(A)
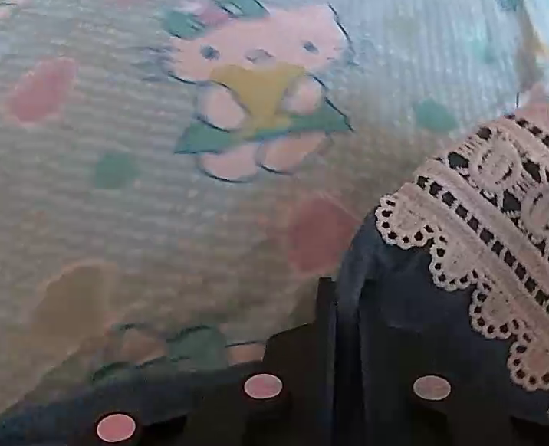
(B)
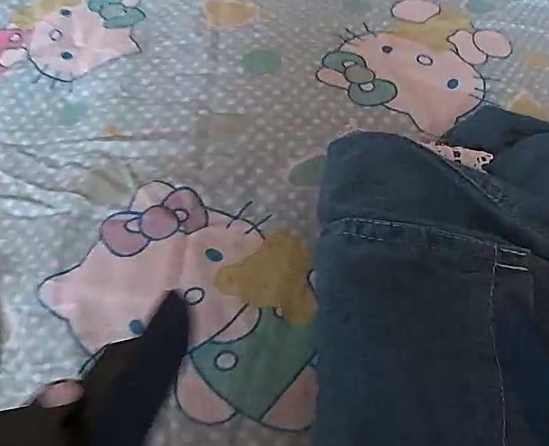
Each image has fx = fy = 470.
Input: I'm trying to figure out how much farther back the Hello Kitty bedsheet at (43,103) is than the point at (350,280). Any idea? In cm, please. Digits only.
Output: 6.9
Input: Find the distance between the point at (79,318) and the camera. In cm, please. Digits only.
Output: 17.2
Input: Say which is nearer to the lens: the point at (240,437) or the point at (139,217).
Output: point at (240,437)
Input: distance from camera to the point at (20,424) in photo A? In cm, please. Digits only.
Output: 11.2
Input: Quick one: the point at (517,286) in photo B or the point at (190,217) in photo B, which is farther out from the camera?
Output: point at (190,217) in photo B
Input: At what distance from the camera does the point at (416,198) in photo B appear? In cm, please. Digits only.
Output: 15.5
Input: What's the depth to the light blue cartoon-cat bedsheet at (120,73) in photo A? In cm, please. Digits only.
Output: 18.5
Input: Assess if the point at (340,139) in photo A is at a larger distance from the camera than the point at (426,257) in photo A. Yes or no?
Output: yes
